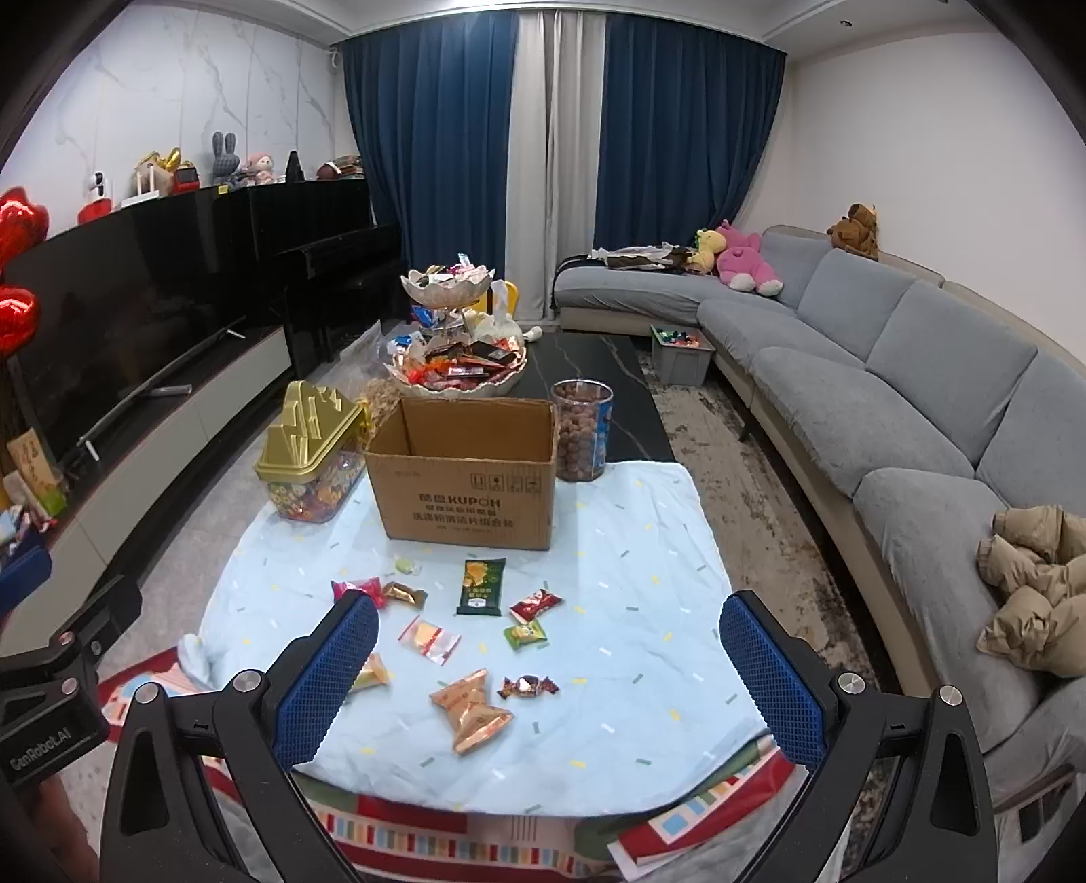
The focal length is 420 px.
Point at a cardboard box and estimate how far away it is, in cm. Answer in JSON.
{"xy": [465, 473], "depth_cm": 47.3}
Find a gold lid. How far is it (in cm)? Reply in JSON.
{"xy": [311, 427], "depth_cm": 55.2}
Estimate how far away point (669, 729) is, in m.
0.349
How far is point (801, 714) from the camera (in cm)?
6.3
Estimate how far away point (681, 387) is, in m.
1.891
